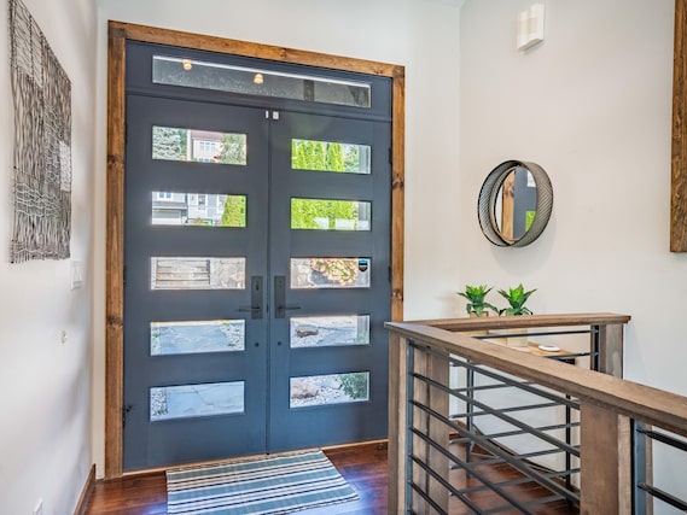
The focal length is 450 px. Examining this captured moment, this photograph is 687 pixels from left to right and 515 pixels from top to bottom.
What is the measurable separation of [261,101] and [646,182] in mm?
2201

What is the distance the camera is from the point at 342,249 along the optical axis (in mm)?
3164

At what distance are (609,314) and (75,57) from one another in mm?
2789

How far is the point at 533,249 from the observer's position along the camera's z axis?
112 inches

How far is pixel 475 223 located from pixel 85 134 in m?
2.54

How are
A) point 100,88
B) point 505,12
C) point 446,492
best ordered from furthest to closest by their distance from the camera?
point 505,12 > point 100,88 > point 446,492

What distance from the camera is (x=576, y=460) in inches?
100

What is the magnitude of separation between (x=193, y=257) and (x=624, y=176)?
2407mm

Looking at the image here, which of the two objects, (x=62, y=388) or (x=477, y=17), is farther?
(x=477, y=17)

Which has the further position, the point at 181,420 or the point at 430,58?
the point at 430,58

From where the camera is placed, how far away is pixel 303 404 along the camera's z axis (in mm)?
3062

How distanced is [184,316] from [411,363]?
165 centimetres

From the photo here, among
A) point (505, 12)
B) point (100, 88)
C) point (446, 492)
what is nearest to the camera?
point (446, 492)

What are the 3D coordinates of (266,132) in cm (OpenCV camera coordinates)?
(-51, -82, 297)

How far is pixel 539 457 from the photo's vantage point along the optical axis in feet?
9.14

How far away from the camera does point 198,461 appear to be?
280cm

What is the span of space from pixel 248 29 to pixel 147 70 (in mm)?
696

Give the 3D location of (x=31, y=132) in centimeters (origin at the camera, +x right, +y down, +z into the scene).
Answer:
(-98, -39, 139)

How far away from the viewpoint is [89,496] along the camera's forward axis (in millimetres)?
2395

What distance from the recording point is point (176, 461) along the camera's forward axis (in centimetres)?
275

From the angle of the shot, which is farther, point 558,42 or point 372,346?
point 372,346

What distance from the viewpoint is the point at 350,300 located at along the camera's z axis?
318 centimetres

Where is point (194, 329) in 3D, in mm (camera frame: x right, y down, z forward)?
(-937, 457, 2829)
